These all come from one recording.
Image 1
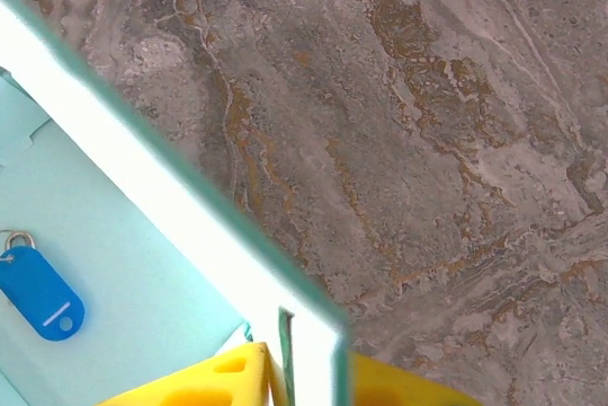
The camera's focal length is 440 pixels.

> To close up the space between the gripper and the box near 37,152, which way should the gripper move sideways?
Left
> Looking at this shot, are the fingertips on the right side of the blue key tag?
Yes
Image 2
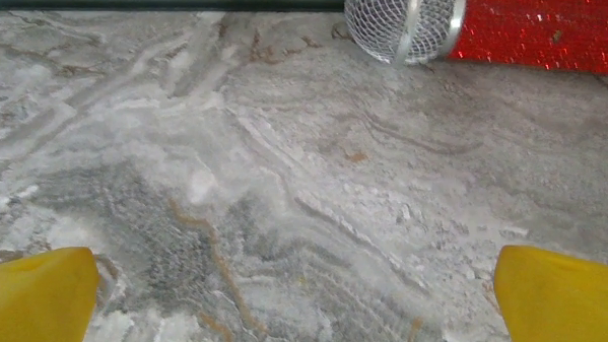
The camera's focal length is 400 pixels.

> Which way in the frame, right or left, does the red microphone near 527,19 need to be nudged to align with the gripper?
Left
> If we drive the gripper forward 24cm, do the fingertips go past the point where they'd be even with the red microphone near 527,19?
Yes
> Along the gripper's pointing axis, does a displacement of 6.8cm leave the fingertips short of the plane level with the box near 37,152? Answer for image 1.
Yes
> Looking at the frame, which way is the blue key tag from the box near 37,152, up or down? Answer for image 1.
Down
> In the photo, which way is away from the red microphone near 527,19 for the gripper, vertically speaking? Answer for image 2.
Down
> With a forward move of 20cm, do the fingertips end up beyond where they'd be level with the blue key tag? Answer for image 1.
Yes
